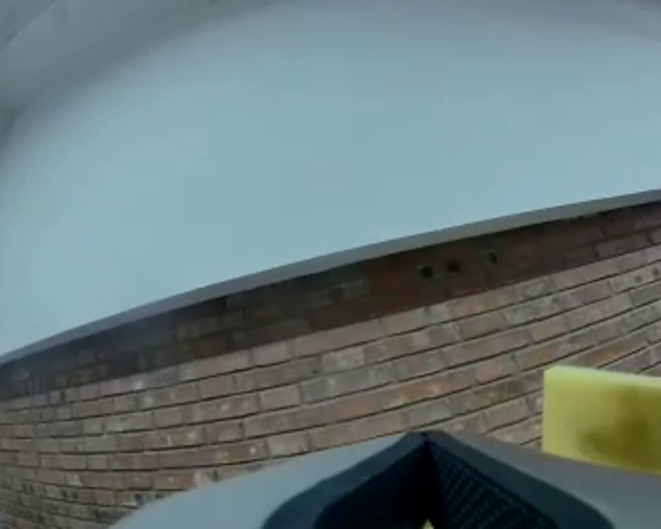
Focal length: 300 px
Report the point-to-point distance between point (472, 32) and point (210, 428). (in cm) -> 151.4 cm
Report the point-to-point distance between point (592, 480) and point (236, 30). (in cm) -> 158.6 cm
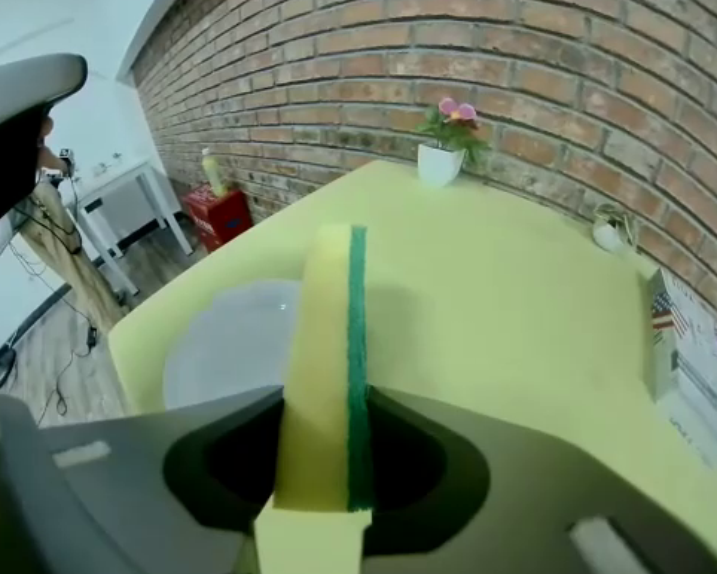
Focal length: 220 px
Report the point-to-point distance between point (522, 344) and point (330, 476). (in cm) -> 19.1 cm
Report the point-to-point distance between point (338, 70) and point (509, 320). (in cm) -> 59.1 cm
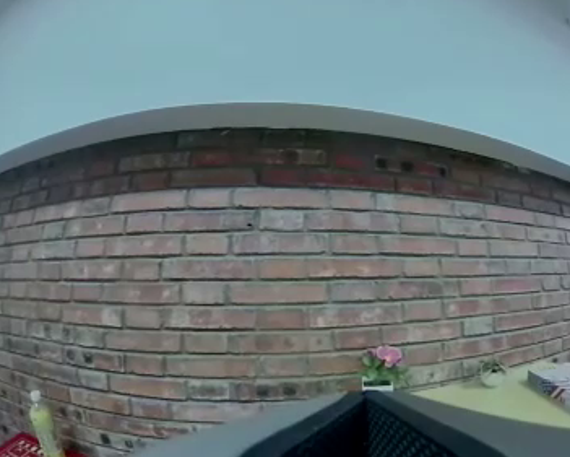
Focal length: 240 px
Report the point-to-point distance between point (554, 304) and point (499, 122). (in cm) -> 64.8 cm
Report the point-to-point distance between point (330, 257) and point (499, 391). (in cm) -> 55.8 cm
